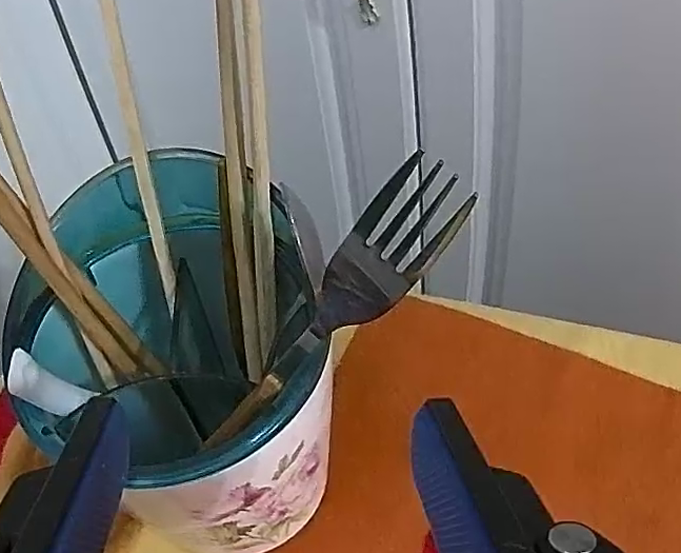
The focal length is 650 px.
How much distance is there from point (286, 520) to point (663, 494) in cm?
17.7

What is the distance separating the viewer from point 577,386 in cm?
31.8

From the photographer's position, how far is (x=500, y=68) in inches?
21.60

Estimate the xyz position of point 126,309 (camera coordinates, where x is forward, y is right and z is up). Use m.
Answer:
(0.262, -0.089, -0.014)

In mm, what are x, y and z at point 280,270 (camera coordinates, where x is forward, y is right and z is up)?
(243, -22, 2)

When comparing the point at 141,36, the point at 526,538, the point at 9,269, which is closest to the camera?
the point at 526,538

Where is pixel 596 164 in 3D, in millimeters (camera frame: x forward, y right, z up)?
(576, 244, 102)

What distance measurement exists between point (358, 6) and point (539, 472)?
1.423ft

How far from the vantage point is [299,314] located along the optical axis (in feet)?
0.738

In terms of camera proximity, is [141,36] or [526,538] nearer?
[526,538]

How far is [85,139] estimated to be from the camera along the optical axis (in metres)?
0.821

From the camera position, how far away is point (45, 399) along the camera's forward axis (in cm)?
19.9

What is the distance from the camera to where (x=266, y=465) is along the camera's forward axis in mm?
201

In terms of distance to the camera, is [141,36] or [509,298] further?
[509,298]

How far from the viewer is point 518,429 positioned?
1.006ft

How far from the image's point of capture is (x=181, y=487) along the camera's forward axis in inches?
7.34

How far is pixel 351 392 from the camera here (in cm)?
33.2

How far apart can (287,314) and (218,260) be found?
4.3cm

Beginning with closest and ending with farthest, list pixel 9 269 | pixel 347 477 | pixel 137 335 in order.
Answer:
pixel 137 335 < pixel 347 477 < pixel 9 269

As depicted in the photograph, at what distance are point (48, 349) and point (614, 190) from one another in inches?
20.93

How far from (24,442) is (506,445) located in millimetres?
258

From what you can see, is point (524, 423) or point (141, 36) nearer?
point (524, 423)

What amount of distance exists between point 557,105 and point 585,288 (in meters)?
0.236
